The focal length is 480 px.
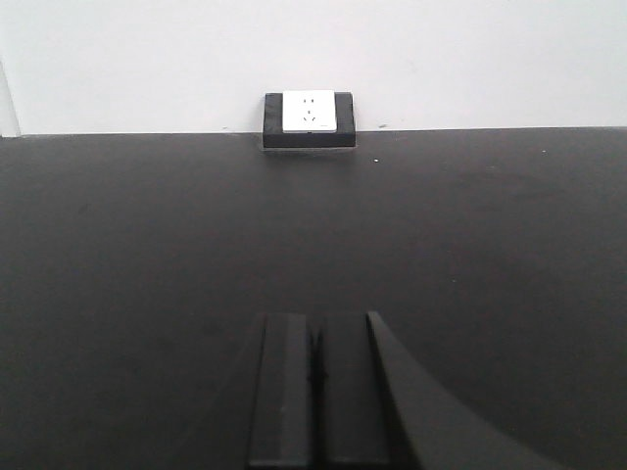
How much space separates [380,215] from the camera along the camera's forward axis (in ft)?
1.81

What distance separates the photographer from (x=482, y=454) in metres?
0.07

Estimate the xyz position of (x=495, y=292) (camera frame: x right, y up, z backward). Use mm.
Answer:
(155, -61, -416)

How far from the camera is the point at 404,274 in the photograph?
1.451ft

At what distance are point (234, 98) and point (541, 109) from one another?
52.4 centimetres

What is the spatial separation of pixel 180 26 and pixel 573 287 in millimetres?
663

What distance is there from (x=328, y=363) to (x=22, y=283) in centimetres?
43.2

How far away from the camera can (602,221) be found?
53.0 cm

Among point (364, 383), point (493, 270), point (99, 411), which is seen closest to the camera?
point (364, 383)

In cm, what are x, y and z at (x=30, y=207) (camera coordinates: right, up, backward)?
(-33.5, 1.7, -57.9)

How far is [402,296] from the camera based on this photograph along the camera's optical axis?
0.41 metres

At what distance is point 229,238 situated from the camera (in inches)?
19.99

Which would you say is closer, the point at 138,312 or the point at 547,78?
the point at 138,312

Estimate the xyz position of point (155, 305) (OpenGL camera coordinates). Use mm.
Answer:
(-132, -70, -406)

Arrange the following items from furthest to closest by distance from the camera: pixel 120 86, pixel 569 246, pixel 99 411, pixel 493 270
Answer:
pixel 120 86
pixel 569 246
pixel 493 270
pixel 99 411

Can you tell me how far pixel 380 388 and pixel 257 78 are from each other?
77.3 centimetres

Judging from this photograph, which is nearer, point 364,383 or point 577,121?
point 364,383

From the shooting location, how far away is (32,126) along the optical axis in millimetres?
835

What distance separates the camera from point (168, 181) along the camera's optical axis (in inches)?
25.53

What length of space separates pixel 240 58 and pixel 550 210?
0.52 m

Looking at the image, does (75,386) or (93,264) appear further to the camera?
(93,264)

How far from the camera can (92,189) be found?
0.63m

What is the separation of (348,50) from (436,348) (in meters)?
0.57
